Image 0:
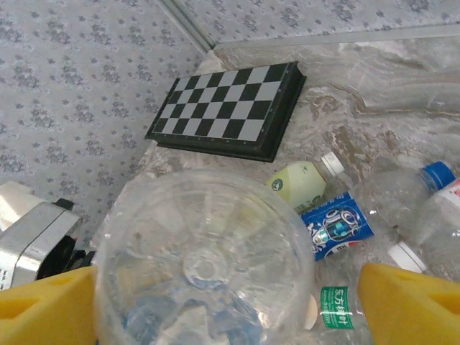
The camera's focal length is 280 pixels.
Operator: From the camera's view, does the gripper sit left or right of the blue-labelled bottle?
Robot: left
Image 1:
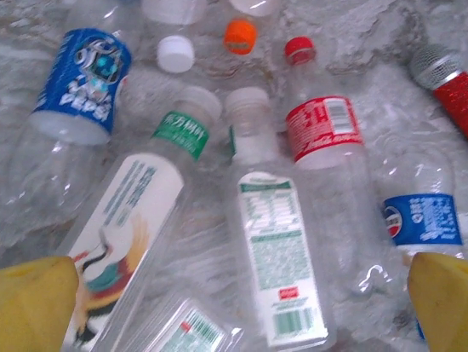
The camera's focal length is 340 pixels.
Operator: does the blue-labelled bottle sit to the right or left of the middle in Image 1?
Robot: left
